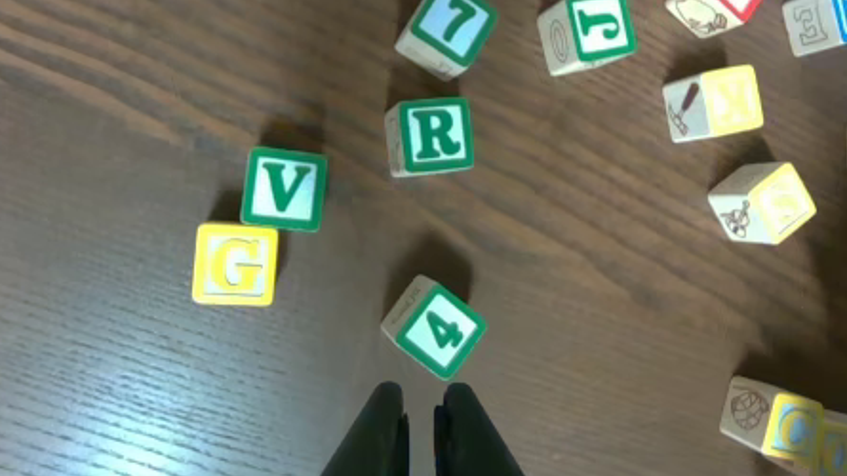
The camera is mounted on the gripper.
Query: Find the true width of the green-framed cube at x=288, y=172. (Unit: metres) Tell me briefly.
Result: 0.030 m
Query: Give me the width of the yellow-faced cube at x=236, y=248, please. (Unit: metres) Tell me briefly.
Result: 0.030 m, roughly.
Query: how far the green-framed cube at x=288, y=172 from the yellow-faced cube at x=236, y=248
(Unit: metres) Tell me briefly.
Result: approx 0.035 m
